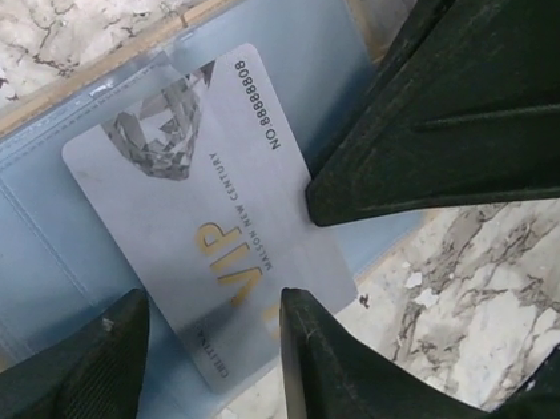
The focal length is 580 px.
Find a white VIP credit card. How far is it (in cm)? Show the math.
Position in the image: (188, 169)
Endpoints: (136, 271), (309, 176)
Apparent size = sqrt((309 - 136)^2 + (271 - 176)^2) = 197 px
True size: about 5.5 cm
Distance = focal length * true size / apparent size = 580 * 5.5 / 197 = 16.2 cm
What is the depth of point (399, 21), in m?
0.201
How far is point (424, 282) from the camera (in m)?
0.221
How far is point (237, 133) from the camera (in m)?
0.153
